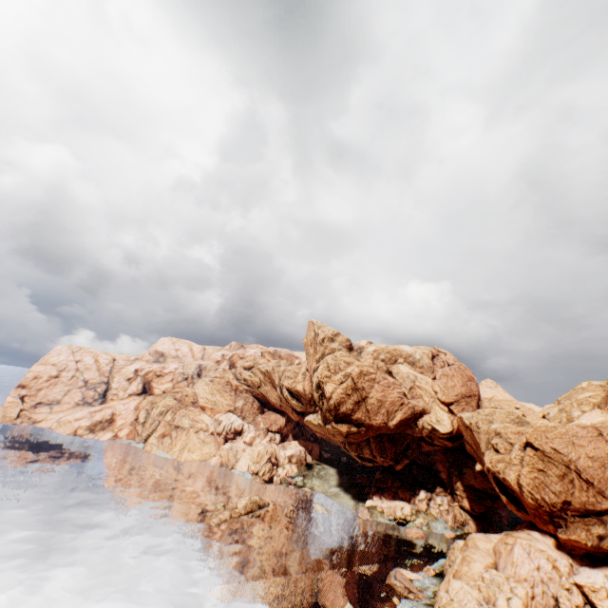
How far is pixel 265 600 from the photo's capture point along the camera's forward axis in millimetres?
37031

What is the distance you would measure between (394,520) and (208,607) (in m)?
49.6

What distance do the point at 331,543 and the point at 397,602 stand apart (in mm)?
15652

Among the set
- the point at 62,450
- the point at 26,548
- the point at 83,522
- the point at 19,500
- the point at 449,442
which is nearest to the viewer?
the point at 26,548

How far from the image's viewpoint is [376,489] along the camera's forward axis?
76.4 metres

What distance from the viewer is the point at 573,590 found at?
3769cm

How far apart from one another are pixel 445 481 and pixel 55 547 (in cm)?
7867

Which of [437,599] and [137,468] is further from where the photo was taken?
[137,468]

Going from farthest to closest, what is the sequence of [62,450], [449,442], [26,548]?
[62,450] > [449,442] > [26,548]

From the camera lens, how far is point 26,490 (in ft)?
178

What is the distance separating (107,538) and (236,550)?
61.4 feet

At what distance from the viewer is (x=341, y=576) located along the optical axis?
147 feet

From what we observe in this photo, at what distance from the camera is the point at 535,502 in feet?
137

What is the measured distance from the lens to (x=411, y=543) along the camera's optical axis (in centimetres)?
5994

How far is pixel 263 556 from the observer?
153ft

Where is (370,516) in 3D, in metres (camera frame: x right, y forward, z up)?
(15.19, 69.94, -48.85)

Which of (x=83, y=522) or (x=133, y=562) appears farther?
(x=83, y=522)

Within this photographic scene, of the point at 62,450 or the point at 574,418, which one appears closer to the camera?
the point at 574,418

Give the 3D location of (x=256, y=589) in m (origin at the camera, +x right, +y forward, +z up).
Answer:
(-6.00, 38.81, -36.45)

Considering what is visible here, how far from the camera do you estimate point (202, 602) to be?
35.0 meters

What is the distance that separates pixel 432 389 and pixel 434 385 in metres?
1.66

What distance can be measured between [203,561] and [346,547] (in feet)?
82.8

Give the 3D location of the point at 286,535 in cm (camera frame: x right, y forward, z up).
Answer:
(-315, 5456, -4152)
